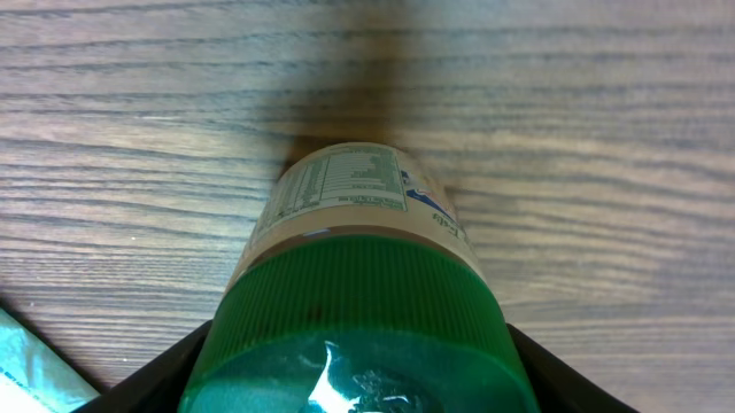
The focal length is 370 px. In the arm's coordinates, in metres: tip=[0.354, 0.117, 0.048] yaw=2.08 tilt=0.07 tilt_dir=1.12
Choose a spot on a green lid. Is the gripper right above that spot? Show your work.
Green lid: pixel (358, 326)
Where the gripper would land: (359, 230)
Gap right in the picture ≈ -0.001 m
Gap up in the picture ≈ 0.028 m (as if seen from straight overhead; perspective puts the point's pixel below the landing spot)
Picture right, in the arm's axes = (cos(yaw), sin(yaw)) = (cos(2.08), sin(2.08)) = (-0.487, 0.873)
Picture up, in the arm's axes = (-sin(yaw), cos(yaw)) = (-0.873, -0.487)
Move = gap right × picture right + gap up × picture up = -0.001 × (-0.487, 0.873) + 0.028 × (-0.873, -0.487) = (-0.024, -0.015) m
Goal = tip + move = (0.354, 0.117) + (-0.024, -0.015) = (0.330, 0.102) m
Distance to move = √((-0.024)² + (-0.015)²) = 0.028 m
Lined up (within 0.02 m)? 0.028 ≥ 0.02, so no
